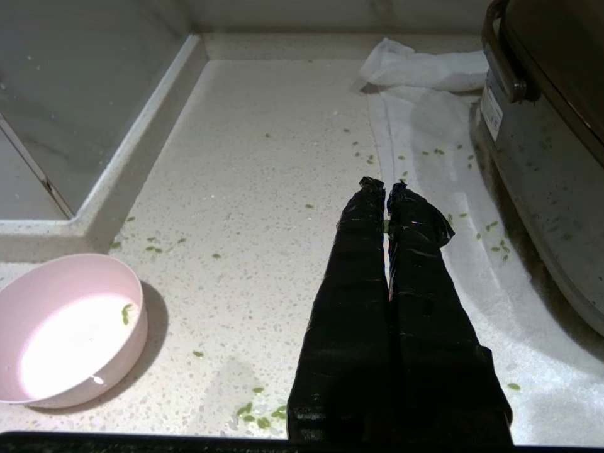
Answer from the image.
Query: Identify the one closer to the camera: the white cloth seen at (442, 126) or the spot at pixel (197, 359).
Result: spot at pixel (197, 359)
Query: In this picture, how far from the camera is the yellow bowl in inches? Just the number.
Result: no yellow bowl in view
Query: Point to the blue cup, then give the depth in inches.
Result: can't see any blue cup
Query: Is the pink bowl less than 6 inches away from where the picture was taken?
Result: no
